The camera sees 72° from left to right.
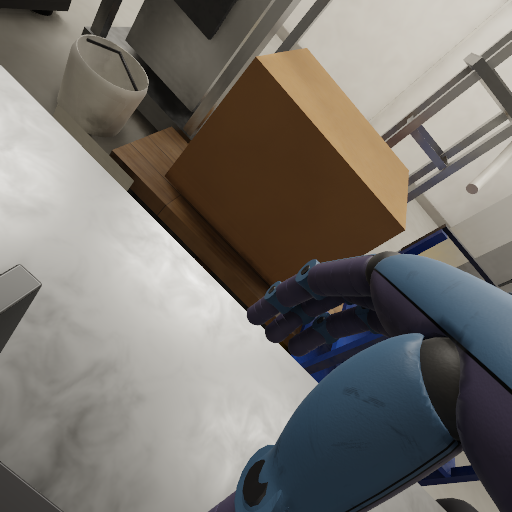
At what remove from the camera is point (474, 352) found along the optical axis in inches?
2.85

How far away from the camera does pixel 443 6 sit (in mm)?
4254

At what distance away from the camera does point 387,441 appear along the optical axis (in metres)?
0.076

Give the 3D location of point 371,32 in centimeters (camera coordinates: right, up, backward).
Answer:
(152.0, 294.2, -463.9)

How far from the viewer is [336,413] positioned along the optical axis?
8.2 cm

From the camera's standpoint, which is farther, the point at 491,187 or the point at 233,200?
the point at 491,187

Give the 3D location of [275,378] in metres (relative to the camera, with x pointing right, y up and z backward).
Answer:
(0.032, -0.200, -0.574)

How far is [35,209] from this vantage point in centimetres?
45.2

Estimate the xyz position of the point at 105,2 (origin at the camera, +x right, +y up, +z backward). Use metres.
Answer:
(-0.769, 1.296, -1.802)

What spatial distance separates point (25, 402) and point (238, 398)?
0.873 feet

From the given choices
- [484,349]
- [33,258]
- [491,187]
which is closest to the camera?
[484,349]

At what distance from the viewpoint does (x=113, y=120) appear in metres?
1.744

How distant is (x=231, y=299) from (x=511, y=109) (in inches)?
91.82

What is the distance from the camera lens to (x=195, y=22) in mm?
1780

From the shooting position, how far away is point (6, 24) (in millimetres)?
1779

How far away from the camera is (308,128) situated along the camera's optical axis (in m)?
1.384

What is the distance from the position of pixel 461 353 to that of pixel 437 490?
9.039ft

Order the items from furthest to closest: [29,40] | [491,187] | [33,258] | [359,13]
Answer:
[491,187]
[359,13]
[29,40]
[33,258]

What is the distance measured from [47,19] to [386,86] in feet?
14.041

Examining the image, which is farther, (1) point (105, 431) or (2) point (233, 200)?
(2) point (233, 200)

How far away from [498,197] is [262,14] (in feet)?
15.933

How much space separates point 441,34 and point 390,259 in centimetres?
556.9

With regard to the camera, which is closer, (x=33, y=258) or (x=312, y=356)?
(x=33, y=258)
